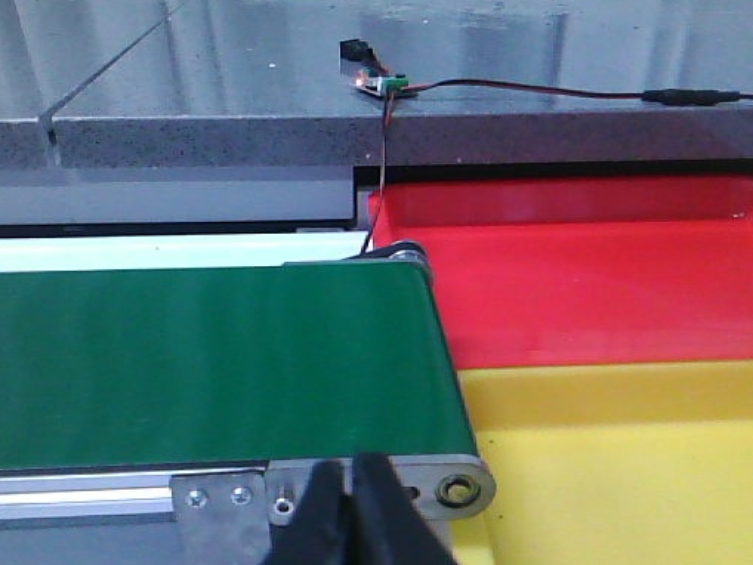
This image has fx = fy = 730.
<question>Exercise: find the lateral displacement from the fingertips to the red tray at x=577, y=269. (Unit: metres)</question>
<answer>0.161 m right</answer>
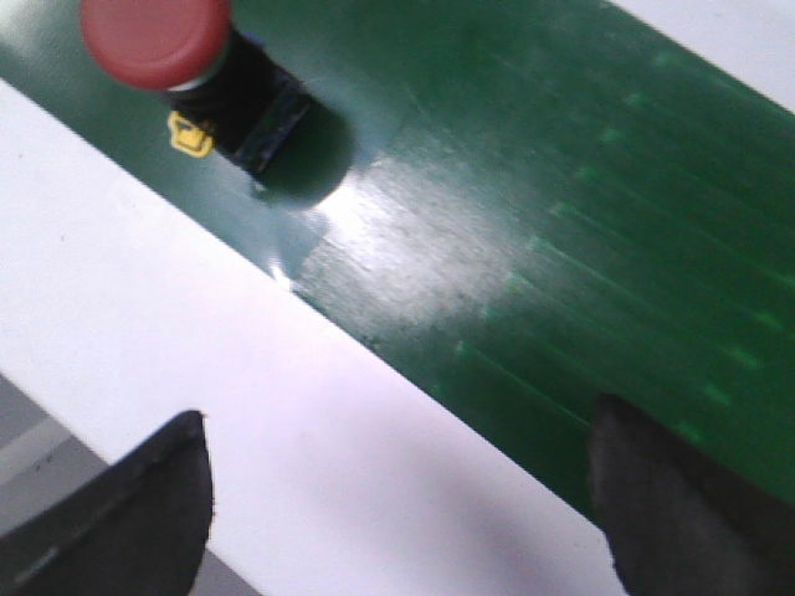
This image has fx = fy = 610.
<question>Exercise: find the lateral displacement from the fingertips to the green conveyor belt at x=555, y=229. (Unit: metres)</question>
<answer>0.052 m right</answer>
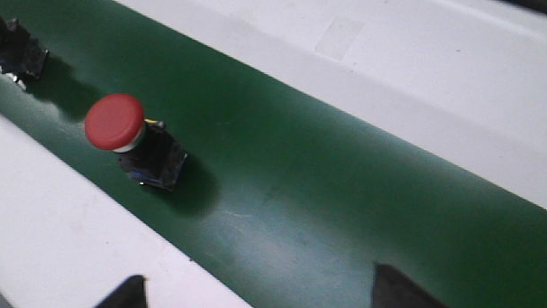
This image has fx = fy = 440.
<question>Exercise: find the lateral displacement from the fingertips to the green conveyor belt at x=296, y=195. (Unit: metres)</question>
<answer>0.023 m right</answer>
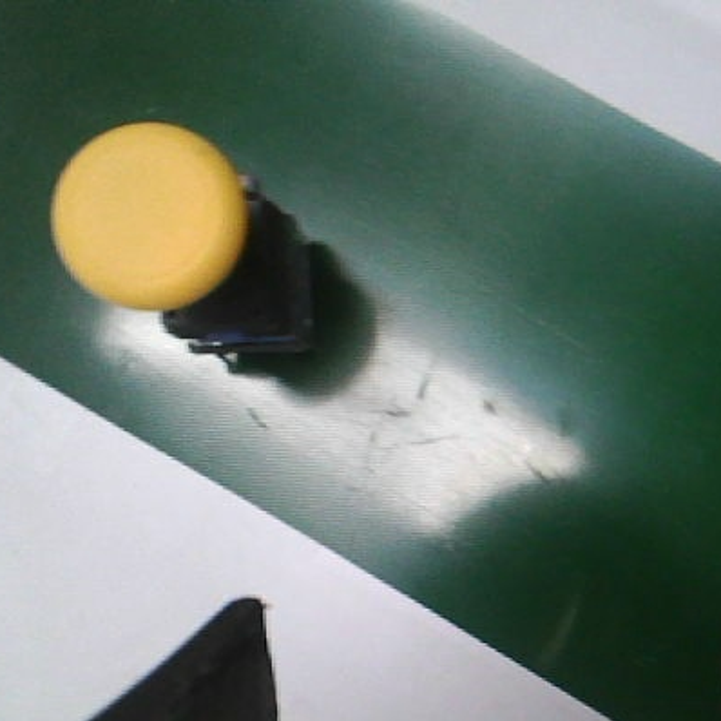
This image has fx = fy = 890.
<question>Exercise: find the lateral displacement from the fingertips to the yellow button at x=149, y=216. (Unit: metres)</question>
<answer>0.070 m left</answer>
